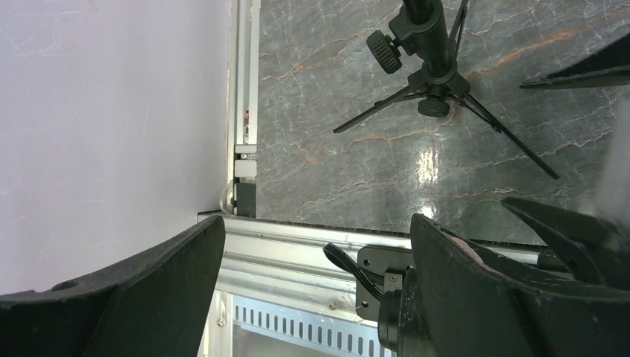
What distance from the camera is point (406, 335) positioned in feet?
0.522

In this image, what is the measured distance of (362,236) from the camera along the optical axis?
316 millimetres

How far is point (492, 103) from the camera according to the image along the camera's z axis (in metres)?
0.266

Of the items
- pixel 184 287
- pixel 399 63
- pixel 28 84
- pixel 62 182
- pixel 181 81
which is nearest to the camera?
pixel 184 287

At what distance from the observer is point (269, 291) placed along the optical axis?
0.362 m

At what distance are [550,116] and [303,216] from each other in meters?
0.238

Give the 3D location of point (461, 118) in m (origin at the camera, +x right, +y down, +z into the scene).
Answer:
(0.123, -0.053, 0.277)

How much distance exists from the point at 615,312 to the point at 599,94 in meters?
0.265

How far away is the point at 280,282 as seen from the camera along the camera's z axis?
0.355 meters

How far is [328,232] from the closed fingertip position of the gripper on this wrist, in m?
0.186

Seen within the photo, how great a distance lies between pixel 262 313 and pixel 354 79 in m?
0.275

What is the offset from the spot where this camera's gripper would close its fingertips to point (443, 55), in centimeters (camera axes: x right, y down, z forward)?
(7.3, -9.0, 3.5)

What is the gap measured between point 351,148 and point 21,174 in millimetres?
275

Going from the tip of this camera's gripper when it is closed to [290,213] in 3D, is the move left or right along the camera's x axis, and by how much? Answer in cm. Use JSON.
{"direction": "left", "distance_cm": 3.1}

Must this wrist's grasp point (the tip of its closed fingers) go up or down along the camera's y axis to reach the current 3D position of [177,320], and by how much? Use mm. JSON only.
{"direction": "down", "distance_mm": 25}

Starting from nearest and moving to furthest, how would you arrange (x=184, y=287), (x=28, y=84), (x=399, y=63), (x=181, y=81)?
1. (x=184, y=287)
2. (x=399, y=63)
3. (x=28, y=84)
4. (x=181, y=81)

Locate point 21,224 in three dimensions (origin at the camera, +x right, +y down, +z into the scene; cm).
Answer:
(-23.3, 3.5, 24.9)

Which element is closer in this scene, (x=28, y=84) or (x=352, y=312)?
(x=28, y=84)

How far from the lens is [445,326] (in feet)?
0.350

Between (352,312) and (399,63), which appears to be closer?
(399,63)

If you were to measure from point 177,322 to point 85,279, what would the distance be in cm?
3.1

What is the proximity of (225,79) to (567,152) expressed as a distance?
1.276 ft

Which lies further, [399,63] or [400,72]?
[400,72]

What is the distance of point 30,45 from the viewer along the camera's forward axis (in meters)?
0.248

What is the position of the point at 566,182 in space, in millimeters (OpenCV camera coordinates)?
(190, 2, 245)

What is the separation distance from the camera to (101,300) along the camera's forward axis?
6.5 cm

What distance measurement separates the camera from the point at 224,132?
0.425 metres
